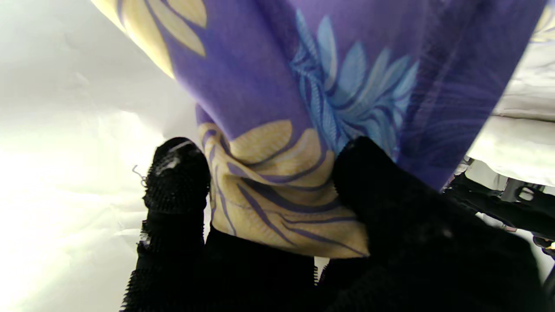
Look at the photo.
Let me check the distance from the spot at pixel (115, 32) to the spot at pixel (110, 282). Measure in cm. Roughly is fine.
The Euclidean distance from the spot at pixel (115, 32) to the spot at pixel (110, 282) measures 61 centimeters.

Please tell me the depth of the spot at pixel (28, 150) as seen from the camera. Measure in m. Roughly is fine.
The range from the camera to the spot at pixel (28, 150) is 0.41 meters.

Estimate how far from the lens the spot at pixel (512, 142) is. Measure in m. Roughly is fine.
The spot at pixel (512, 142) appears at a camera distance of 0.46 meters.

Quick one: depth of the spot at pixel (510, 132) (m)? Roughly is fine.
From the lens, the spot at pixel (510, 132) is about 0.46 meters away.

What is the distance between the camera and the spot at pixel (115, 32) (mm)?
Relative to the camera, the spot at pixel (115, 32) sits at a depth of 453 millimeters.

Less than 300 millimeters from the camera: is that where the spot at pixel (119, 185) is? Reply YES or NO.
NO

